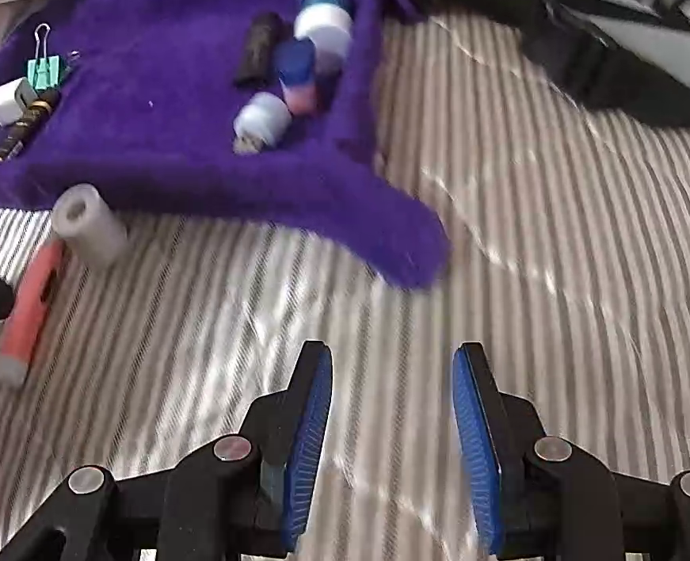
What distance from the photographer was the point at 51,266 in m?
0.217

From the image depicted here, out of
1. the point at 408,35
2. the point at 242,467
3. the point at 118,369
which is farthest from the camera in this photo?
the point at 408,35

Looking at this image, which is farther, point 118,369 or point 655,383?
point 118,369

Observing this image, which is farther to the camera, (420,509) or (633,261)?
(633,261)

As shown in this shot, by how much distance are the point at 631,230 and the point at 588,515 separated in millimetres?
179

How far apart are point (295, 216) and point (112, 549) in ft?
0.539

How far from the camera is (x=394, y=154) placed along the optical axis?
0.790ft

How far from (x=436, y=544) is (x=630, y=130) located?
23.6cm

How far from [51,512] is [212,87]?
0.271 meters

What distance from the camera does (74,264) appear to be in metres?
0.227

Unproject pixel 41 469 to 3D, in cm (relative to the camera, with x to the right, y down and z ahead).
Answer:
(-13.3, 8.5, 17.2)

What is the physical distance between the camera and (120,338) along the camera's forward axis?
202 mm

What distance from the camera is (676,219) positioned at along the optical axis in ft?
0.655

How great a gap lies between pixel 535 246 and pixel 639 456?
101 millimetres

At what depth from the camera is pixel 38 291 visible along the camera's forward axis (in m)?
0.208

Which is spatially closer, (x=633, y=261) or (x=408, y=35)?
(x=633, y=261)

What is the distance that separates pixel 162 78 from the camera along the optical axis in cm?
29.4

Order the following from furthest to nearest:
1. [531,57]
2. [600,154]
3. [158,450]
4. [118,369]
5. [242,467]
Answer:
[531,57]
[600,154]
[118,369]
[158,450]
[242,467]

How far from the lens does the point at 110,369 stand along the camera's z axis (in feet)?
0.639

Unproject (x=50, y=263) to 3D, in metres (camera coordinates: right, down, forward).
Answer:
(-0.151, -0.005, 0.217)

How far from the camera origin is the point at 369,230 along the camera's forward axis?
19.3 centimetres

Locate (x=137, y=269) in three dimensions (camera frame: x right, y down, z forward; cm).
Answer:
(-10.0, -0.4, 22.0)
